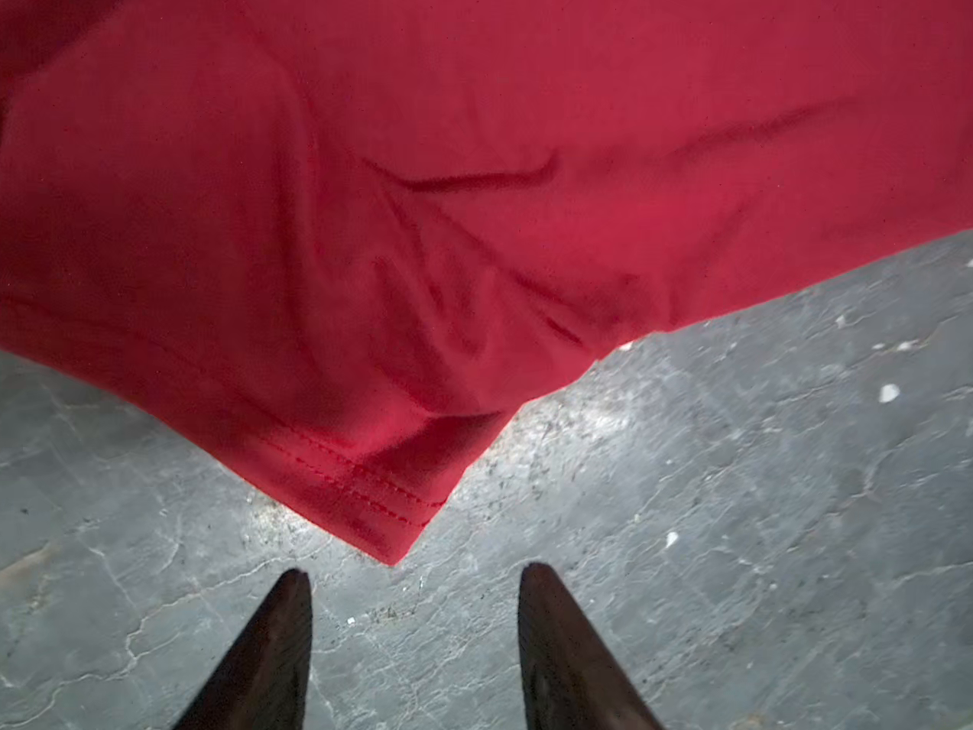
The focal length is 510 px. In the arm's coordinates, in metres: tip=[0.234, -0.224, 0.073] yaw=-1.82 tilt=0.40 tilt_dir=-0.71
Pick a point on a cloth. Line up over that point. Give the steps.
Cloth: pixel (307, 154)
Where the gripper would land: (374, 476)
Offset right in the image ≈ -0.017 m
Offset up in the image ≈ 0.087 m
Image right, in the arm's axes = (cos(yaw), sin(yaw)) = (cos(-1.82), sin(-1.82)) = (-0.247, -0.969)
Image up, in the arm's axes = (-sin(yaw), cos(yaw)) = (0.969, -0.247)
Move = offset right × image right + offset up × image up = -0.017 × (-0.247, -0.969) + 0.087 × (0.969, -0.247) = (0.089, -0.005) m
New position = tip + move = (0.234, -0.224) + (0.089, -0.005) = (0.323, -0.229) m
Length of the move = √(0.089² + (-0.005)²) = 0.089 m
Lined up before the move (within 0.02 m)? 0.089 ≥ 0.02, so no
